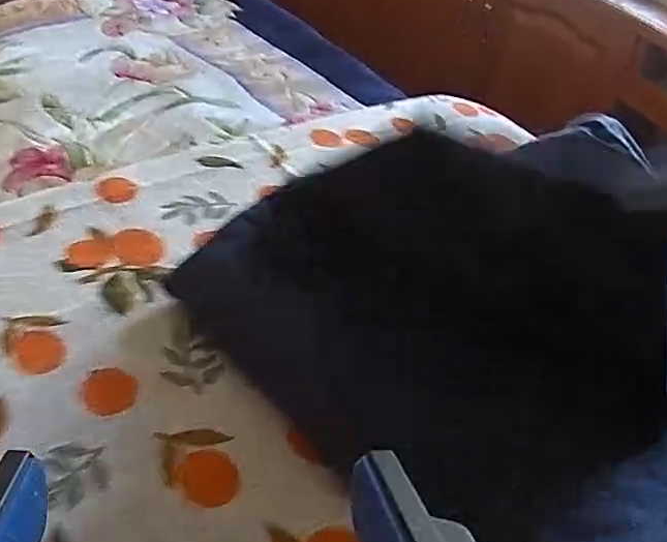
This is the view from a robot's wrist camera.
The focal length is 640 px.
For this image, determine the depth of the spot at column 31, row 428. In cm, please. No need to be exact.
I'd say 19 cm.
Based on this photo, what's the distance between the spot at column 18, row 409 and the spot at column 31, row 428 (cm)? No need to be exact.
They're about 1 cm apart.
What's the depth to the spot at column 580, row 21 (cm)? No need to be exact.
I'd say 122 cm.
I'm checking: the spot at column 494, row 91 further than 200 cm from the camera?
no
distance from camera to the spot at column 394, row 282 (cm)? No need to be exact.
The spot at column 394, row 282 sits about 24 cm away.
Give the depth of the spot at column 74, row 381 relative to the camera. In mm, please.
Around 206 mm.
